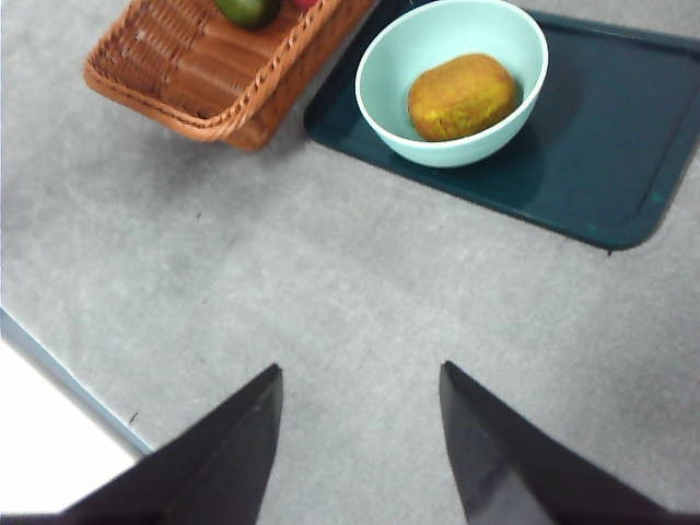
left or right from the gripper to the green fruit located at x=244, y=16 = left
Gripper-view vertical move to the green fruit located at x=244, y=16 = up
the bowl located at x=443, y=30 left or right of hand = right
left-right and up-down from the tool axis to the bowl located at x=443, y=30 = 5.9 cm right, then 9.8 cm up
